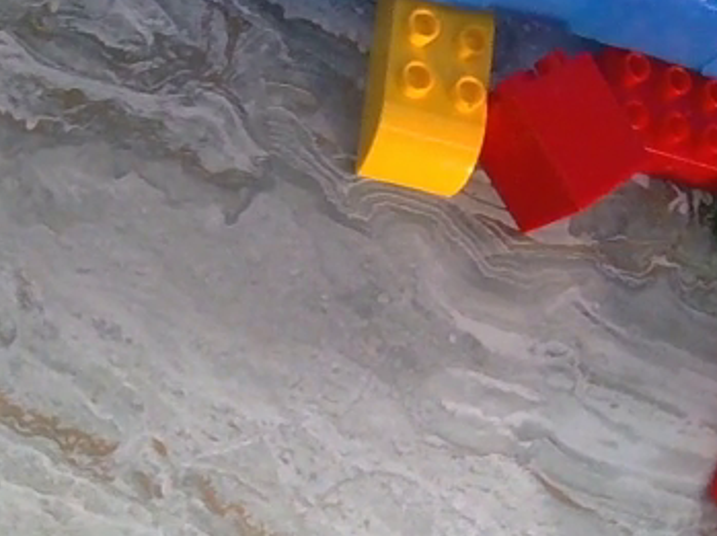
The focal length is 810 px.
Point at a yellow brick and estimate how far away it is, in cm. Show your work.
Position in the image: (426, 91)
Edges: (415, 190), (437, 5)
Apparent span = sqrt((437 - 415)^2 + (190 - 5)^2) = 186 px
Physical span ≈ 5.3 cm
Distance = focal length * physical span / apparent span = 810 * 5.3 / 186 = 23.1 cm
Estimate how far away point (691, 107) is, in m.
0.261
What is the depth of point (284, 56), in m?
0.234
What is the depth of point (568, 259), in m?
0.260
